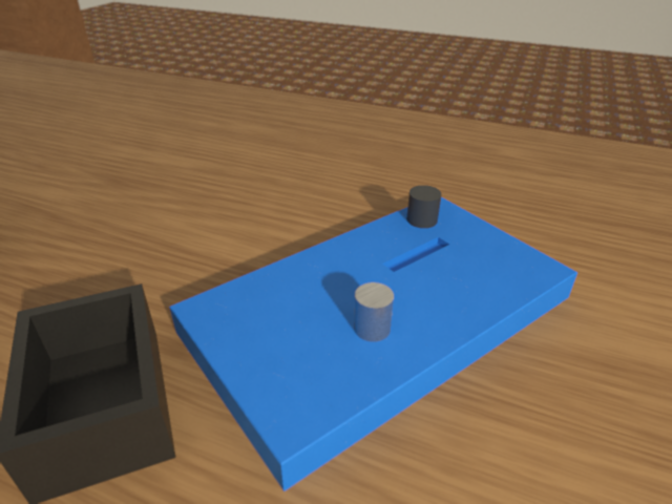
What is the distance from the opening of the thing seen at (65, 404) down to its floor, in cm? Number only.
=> 3
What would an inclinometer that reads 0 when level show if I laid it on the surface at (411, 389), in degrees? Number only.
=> 90
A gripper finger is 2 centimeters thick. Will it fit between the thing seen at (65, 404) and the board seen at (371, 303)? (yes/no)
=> no
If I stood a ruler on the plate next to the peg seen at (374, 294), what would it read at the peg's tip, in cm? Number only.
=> 2
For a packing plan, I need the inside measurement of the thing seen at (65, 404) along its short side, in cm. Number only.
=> 4
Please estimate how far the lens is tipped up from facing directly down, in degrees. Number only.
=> 54
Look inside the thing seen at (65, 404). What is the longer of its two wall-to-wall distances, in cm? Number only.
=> 6
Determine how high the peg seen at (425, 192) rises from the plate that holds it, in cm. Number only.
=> 2
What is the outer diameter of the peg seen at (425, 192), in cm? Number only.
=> 2
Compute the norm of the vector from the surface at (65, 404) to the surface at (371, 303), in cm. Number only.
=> 13
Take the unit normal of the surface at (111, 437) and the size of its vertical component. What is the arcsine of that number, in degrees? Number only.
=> 0
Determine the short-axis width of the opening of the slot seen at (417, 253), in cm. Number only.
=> 1
